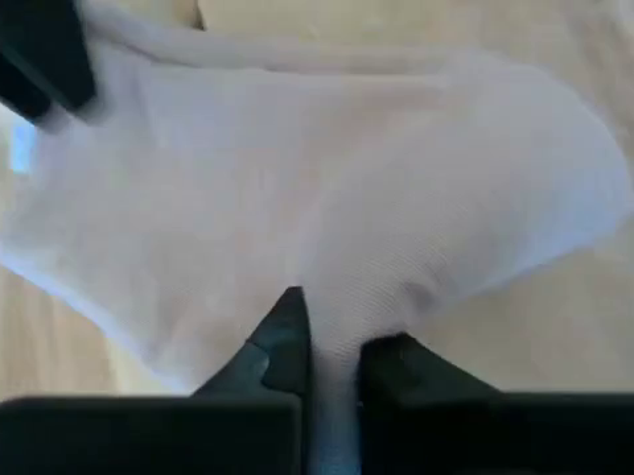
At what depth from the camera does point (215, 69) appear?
168 millimetres

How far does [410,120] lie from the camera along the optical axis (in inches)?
5.66

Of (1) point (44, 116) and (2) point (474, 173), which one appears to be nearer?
(2) point (474, 173)

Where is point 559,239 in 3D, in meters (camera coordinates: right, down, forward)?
(0.067, 0.001, 0.127)

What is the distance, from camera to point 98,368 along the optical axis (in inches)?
7.00

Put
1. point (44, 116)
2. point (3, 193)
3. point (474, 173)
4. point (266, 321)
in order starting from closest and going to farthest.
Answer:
point (266, 321) < point (474, 173) < point (44, 116) < point (3, 193)

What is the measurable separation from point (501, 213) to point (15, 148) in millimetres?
233

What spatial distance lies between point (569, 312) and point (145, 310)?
0.469 ft

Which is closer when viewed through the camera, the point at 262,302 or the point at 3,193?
the point at 262,302

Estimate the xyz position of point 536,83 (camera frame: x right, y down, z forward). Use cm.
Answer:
(6.7, -4.7, 13.7)

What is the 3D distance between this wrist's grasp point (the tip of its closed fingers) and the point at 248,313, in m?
0.05

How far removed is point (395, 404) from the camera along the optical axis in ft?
0.20

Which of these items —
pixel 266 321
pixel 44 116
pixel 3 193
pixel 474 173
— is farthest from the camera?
pixel 3 193

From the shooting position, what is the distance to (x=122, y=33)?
0.566ft

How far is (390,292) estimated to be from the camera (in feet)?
0.32

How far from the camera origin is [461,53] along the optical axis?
14.6cm

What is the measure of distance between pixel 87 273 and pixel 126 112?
0.07m

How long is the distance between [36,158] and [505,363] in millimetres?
202

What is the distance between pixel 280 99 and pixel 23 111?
98 millimetres

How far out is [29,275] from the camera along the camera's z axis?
17.8cm

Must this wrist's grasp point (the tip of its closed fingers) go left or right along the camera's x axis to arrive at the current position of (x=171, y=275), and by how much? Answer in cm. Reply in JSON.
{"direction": "left", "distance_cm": 5.7}

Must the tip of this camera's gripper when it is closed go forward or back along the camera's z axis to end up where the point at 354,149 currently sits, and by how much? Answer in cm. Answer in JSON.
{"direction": "forward", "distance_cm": 3.8}

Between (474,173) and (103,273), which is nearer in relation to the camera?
(474,173)

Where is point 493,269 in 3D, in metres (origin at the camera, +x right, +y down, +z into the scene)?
(0.047, 0.009, 0.121)

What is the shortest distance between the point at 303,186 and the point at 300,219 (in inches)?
0.47

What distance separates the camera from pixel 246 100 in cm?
16.3

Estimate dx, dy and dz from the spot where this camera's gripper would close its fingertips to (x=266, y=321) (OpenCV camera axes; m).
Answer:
(-0.010, -0.003, -0.027)
